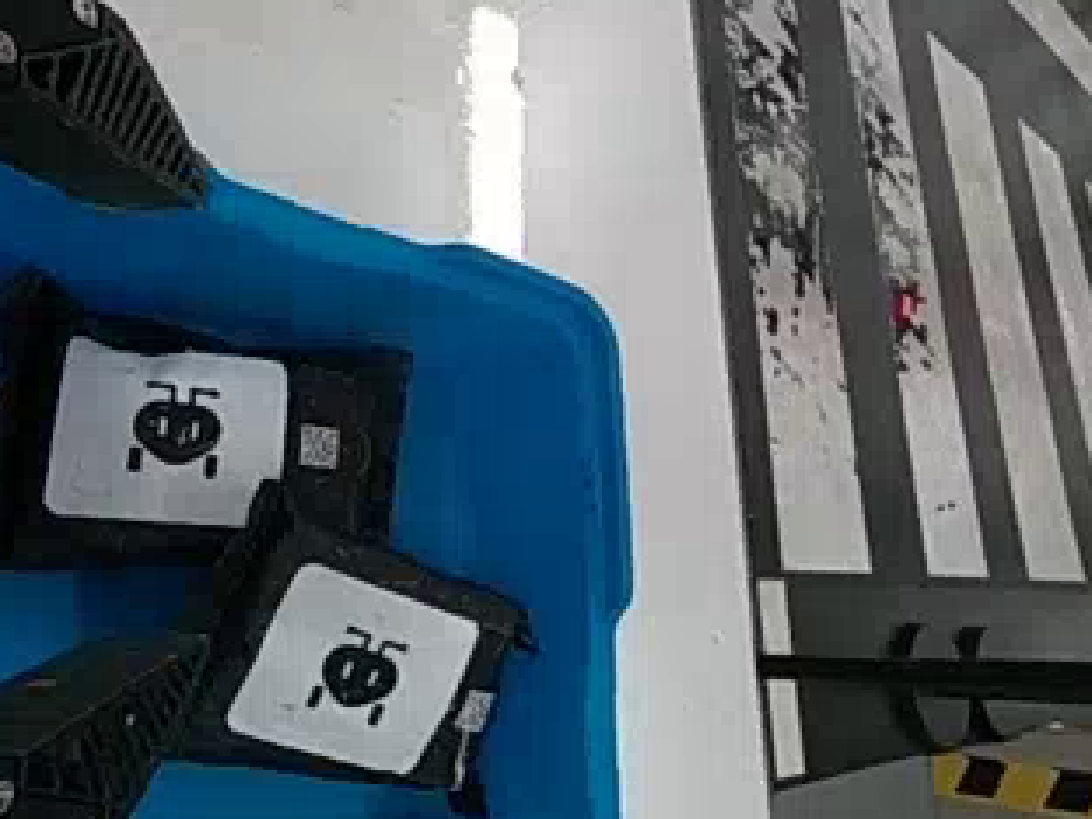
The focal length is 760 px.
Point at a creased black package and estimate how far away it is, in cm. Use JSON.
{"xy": [351, 691], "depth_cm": 24.0}
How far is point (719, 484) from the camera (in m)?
0.435
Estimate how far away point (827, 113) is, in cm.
240.4
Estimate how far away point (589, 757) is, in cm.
25.7
